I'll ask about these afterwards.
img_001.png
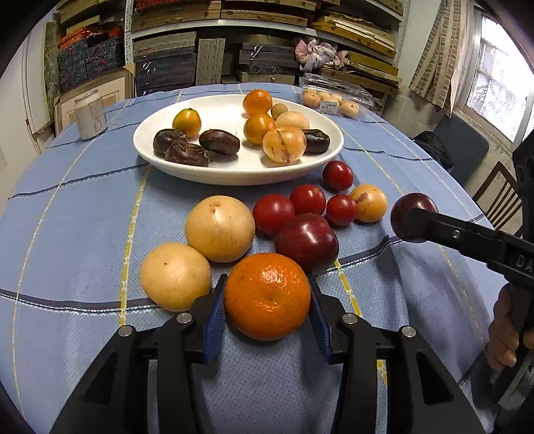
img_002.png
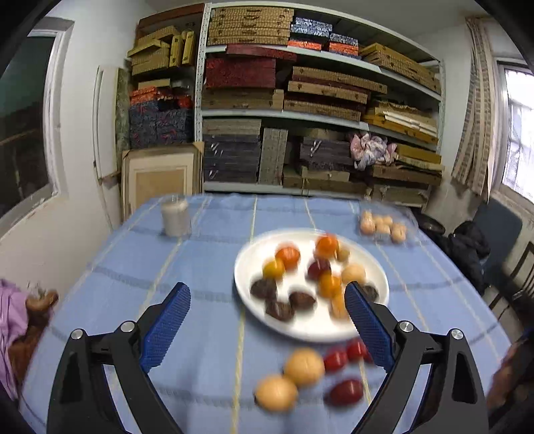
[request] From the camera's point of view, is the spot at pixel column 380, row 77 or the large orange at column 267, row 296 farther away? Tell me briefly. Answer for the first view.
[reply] I'd go with the spot at pixel column 380, row 77.
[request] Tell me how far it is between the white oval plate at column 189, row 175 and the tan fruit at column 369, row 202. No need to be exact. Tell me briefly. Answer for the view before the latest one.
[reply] They're about 6 inches apart.
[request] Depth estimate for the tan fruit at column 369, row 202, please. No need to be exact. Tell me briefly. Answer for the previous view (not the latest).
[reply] Roughly 6 inches from the viewpoint.
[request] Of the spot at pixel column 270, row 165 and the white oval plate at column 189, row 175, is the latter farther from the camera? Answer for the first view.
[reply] No.
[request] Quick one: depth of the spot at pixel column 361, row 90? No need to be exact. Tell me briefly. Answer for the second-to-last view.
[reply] It's about 15 inches away.
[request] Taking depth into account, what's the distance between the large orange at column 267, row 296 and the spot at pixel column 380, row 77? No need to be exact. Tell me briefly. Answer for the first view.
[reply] My estimate is 65 inches.
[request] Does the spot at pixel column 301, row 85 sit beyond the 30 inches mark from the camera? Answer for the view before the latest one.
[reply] No.
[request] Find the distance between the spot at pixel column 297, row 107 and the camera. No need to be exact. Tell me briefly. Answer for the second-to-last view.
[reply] Estimated at 12 inches.
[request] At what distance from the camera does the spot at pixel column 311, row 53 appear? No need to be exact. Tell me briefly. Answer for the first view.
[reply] About 36 inches from the camera.
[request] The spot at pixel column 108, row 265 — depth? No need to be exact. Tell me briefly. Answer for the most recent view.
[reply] It's about 12 inches away.
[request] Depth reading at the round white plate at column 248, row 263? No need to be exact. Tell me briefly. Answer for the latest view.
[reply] Close to 14 inches.
